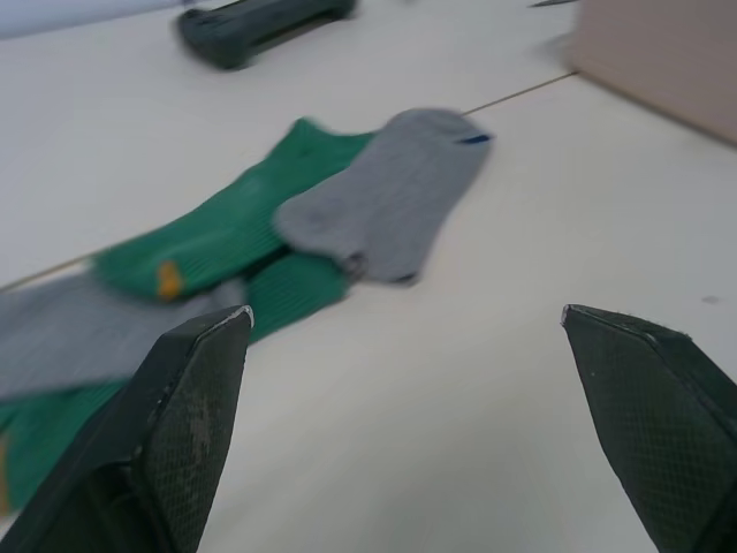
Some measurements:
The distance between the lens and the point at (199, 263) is 26.6 centimetres.
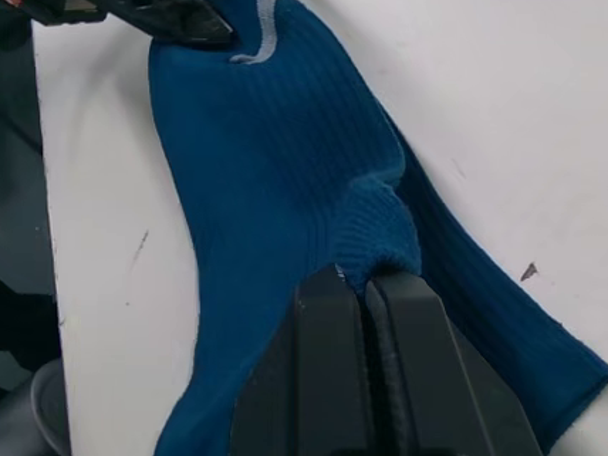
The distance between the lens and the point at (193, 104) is 20.8 centimetres.
